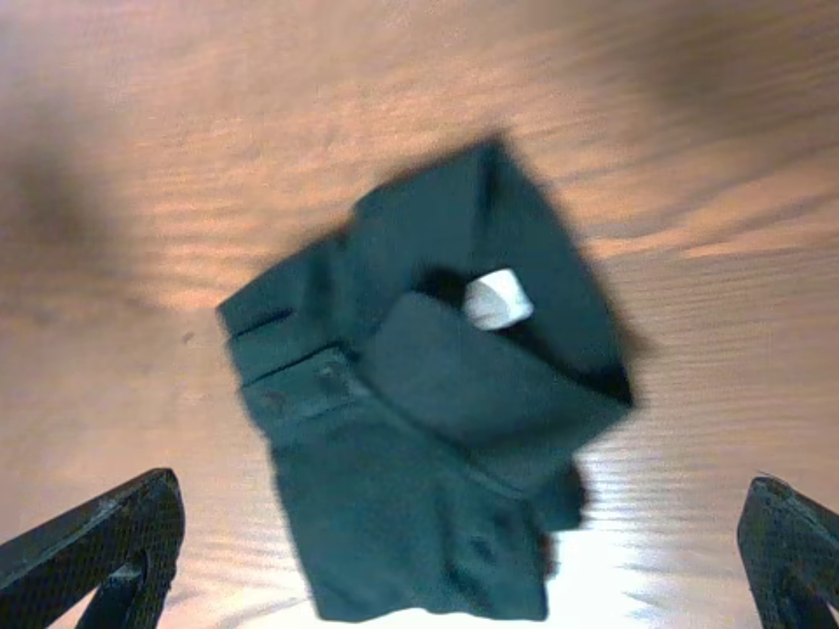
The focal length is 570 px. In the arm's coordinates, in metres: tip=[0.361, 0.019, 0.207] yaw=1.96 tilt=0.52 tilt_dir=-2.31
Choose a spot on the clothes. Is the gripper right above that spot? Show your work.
Clothes: at (434, 402)
Going straight down, the gripper lands at: (553, 402)
Gap right in the image ≈ -0.056 m
Gap up in the image ≈ -0.002 m
Image right, in the arm's axes = (cos(yaw), sin(yaw)) = (cos(1.96), sin(1.96)) = (-0.379, 0.925)
Image up, in the arm's axes = (-sin(yaw), cos(yaw)) = (-0.925, -0.379)
Move = gap right * image right + gap up * image up = -0.056 * (-0.379, 0.925) + (-0.002) * (-0.925, -0.379) = (0.023, -0.051) m
New position = tip + move = (0.361, 0.019) + (0.023, -0.051) = (0.384, -0.032) m
Distance to move = sqrt(0.023^2 + (-0.051)^2) = 0.056 m
Lined up (within 0.02 m)? 0.056 >= 0.02, so no
